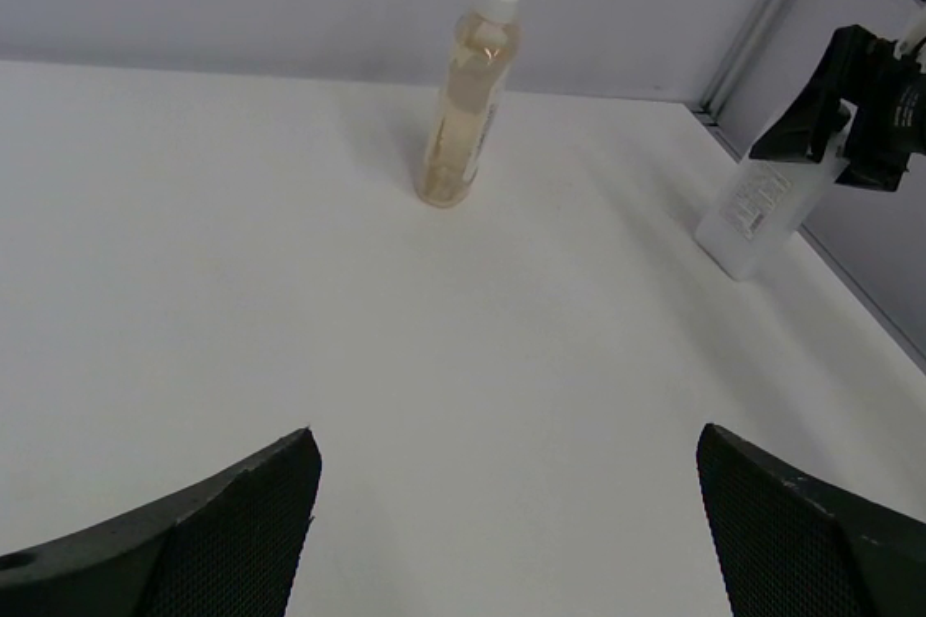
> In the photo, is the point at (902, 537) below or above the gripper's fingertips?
below
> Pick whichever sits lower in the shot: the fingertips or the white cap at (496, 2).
the fingertips
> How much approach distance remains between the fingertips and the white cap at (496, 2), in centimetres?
approx. 43.4 centimetres
